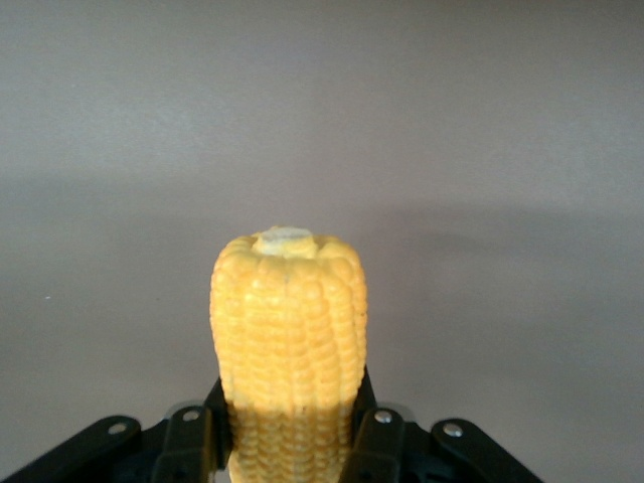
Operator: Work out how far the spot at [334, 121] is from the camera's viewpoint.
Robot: 24.2 cm
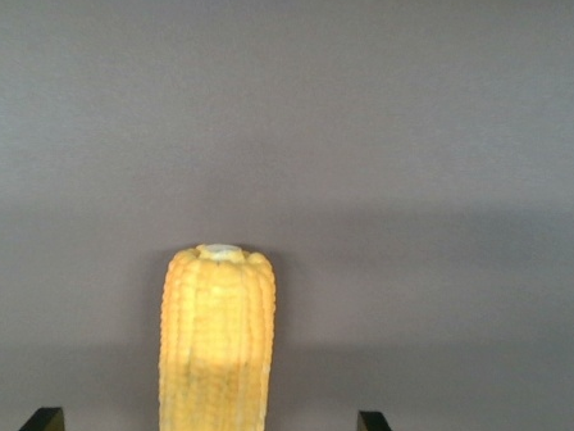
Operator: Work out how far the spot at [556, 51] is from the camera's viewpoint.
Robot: 25.0 cm
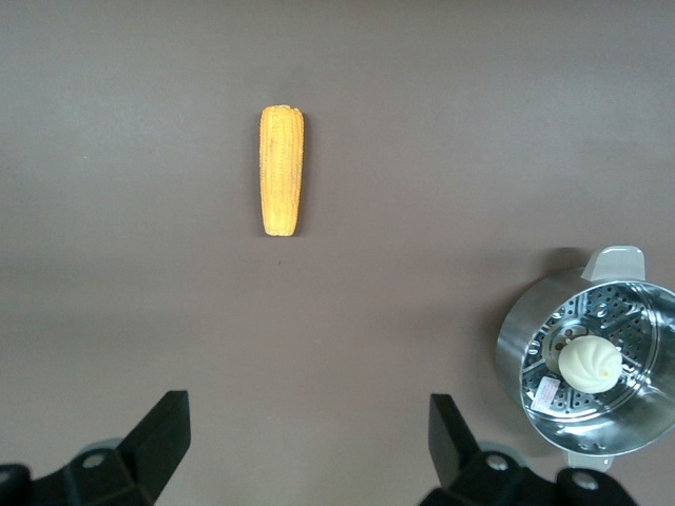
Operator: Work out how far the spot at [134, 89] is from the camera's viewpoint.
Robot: 49.5 cm
